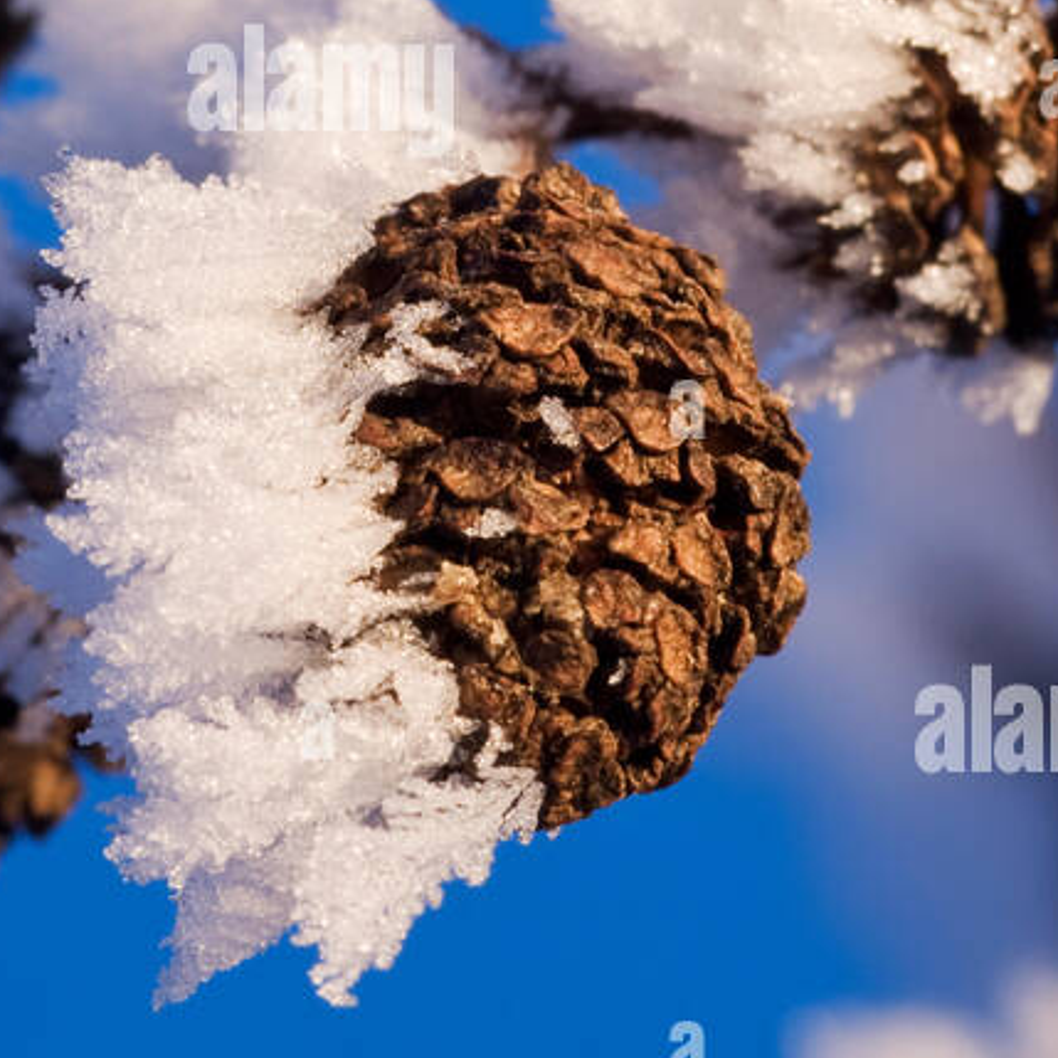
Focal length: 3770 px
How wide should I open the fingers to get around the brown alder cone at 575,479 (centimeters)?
Maybe 1.1 centimeters.

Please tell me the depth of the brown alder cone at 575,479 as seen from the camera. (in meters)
0.095 meters, roughly.

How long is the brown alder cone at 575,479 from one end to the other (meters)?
Probably 0.016 meters.

